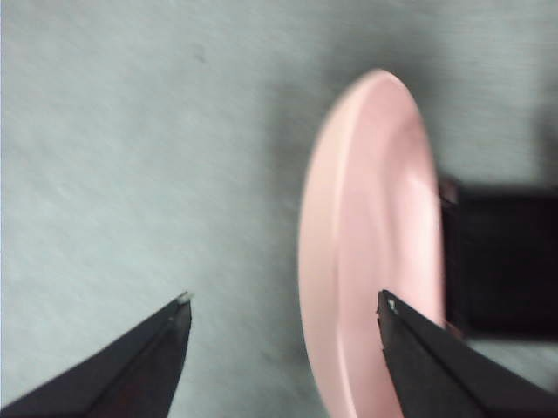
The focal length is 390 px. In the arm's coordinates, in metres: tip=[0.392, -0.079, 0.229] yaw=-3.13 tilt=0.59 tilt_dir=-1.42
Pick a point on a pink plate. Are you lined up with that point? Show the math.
Pink plate: pixel (369, 239)
Spot straight below the gripper: (297, 303)
Error right in the picture ~ 0.040 m
Error up in the picture ~ 0.038 m
Picture right, in the arm's axes = (cos(yaw), sin(yaw)) = (cos(-3.13), sin(-3.13)) = (-1.000, -0.012)
Picture up, in the arm's axes = (-sin(yaw), cos(yaw)) = (0.012, -1.000)
Move = error right * picture right + error up * picture up = 0.040 * (-1.000, -0.012) + 0.038 * (0.012, -1.000) = (-0.040, -0.038) m
New position = tip + move = (0.392, -0.079) + (-0.040, -0.038) = (0.352, -0.117) m
Distance to move = sqrt((-0.040)**2 + (-0.038)**2) = 0.055 m
Lined up (within 0.02 m)? 0.055 >= 0.02, so no
